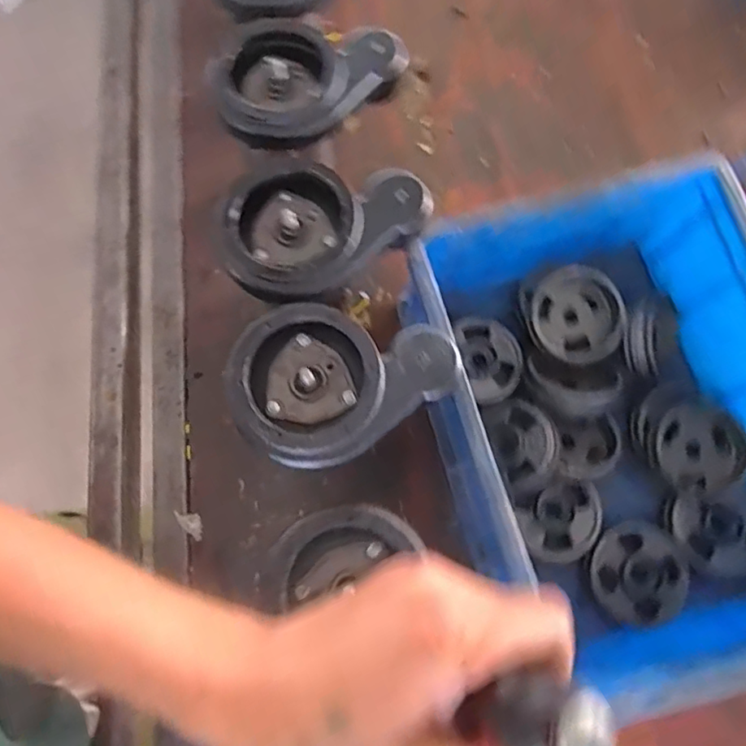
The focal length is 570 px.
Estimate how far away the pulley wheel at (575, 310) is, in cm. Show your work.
Endpoints: (575, 264), (575, 368)
Actual size ≈ 10.3 cm
Size in the image = 368 - 264 = 104 px
Depth = focal length * actual size / size in the image = 570 * 10.3 / 104 = 56.5 cm
